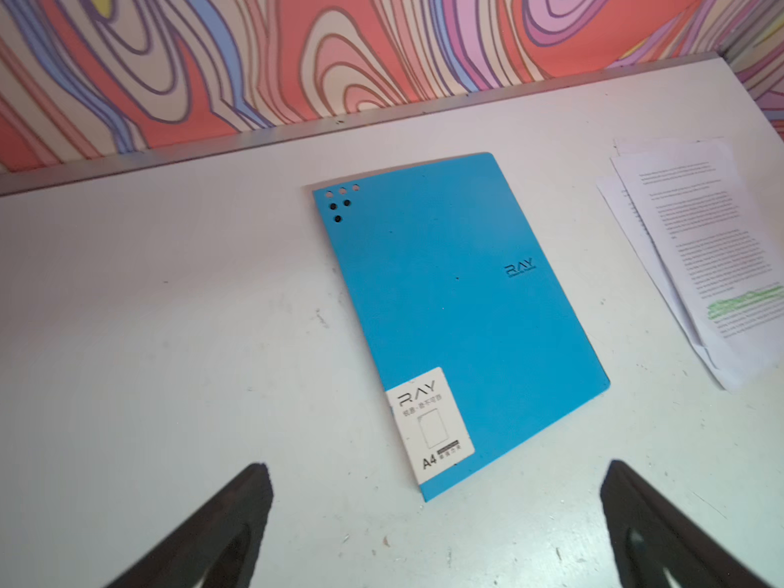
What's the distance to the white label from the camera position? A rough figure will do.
Approximately 31 cm.
